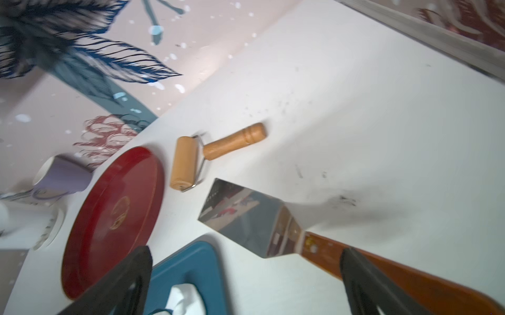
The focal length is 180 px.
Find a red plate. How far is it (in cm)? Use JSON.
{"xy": [114, 222], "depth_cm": 40.2}
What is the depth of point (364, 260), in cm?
7.7
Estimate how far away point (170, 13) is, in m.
0.398
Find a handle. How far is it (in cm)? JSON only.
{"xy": [251, 135], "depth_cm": 28.3}
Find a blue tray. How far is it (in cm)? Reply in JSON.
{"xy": [192, 266], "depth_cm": 25.8}
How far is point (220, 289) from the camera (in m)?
0.223
